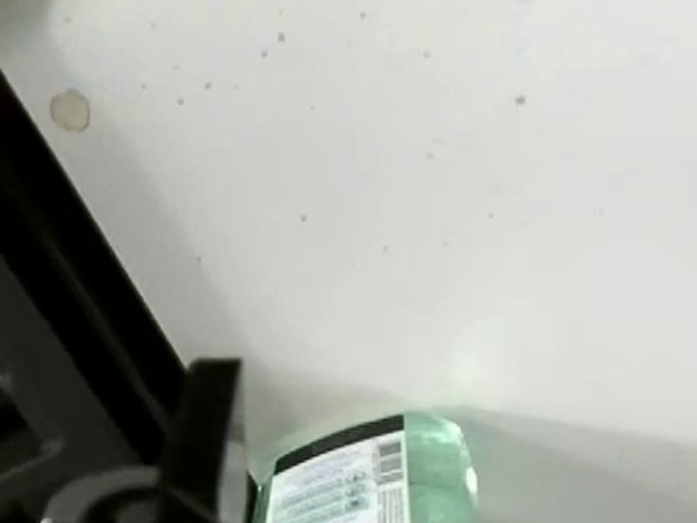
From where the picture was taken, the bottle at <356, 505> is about 31.9 cm away.
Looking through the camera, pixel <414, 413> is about 37.6 cm away.
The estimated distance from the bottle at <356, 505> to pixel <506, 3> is 15.0 cm.
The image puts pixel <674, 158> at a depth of 34.4 cm.
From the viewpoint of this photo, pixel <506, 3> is 32.9 cm away.
